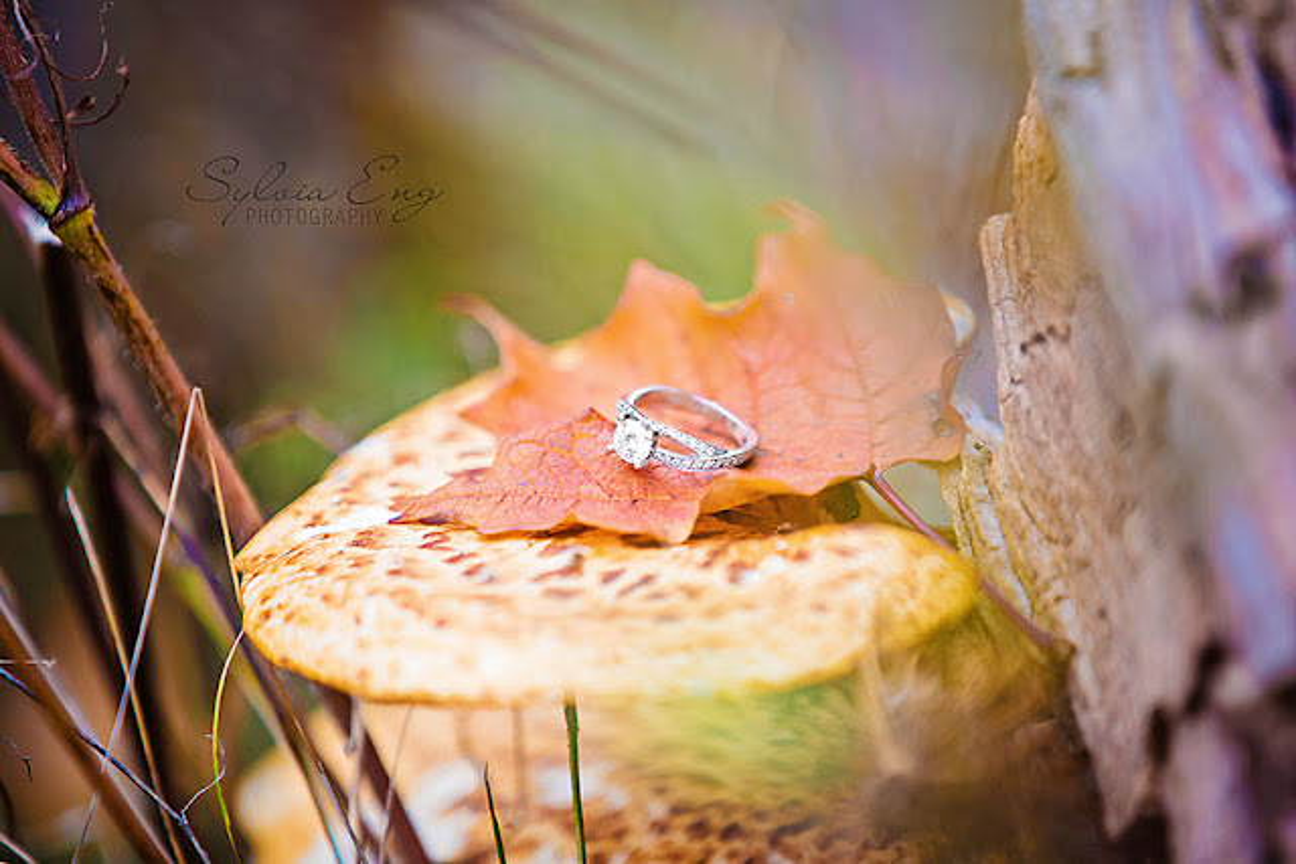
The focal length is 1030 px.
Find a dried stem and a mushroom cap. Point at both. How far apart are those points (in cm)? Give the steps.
Dried stem: at (158, 367), depth ~ 16.6 cm
Mushroom cap: at (570, 587), depth ~ 13.9 cm
Difference across the image ~ 7.5 cm
Depth difference = 16.6 - 13.9 = 2.7 cm
Distance = sqrt(difference across the image**2 + depth difference**2) = sqrt(7.5**2 + 2.7**2) = 8.0 cm
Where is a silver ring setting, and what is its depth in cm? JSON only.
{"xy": [651, 429], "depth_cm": 16.5}
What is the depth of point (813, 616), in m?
0.128
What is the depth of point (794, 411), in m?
0.179
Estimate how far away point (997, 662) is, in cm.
15.0
